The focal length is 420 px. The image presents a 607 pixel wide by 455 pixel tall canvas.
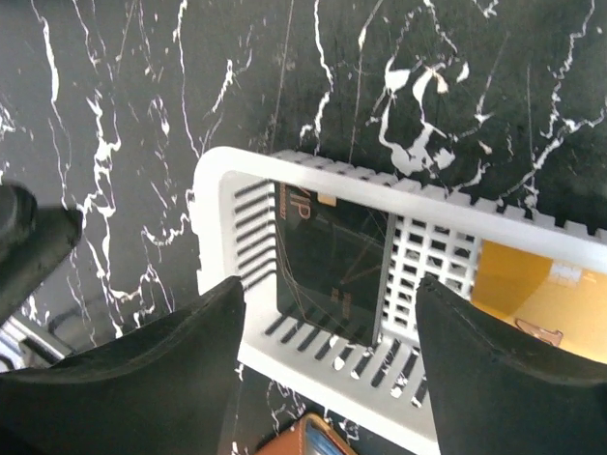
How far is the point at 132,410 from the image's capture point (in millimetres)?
69

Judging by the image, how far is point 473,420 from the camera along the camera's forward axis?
86 millimetres

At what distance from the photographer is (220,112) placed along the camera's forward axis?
0.668 ft

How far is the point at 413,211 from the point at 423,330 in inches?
1.60

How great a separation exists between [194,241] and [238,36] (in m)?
0.122

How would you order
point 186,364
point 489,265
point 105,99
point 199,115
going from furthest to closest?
point 105,99
point 199,115
point 489,265
point 186,364

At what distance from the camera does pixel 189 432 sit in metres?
0.095

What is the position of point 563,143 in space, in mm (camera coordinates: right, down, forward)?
(85, -27, 130)

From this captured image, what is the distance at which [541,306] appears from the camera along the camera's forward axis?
0.136 metres

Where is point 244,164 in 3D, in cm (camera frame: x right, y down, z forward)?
(-2.1, -2.3, 15.3)

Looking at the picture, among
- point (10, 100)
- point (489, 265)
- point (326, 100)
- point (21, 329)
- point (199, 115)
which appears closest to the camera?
point (489, 265)

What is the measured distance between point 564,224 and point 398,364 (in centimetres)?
9.6

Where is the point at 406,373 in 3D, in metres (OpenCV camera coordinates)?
(0.049, 0.070, 0.196)

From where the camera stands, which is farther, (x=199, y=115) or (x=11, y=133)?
(x=11, y=133)

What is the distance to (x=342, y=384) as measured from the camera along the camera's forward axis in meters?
0.183

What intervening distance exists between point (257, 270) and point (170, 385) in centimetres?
12.3

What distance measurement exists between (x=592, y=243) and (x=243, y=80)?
0.494 feet

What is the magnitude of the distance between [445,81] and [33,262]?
0.483ft

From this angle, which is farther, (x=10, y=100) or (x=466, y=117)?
(x=10, y=100)

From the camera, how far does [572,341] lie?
13.5cm

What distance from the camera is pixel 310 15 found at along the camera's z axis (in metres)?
0.160

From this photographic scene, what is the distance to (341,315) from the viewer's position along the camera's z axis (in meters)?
0.198

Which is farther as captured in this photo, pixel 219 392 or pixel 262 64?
pixel 262 64
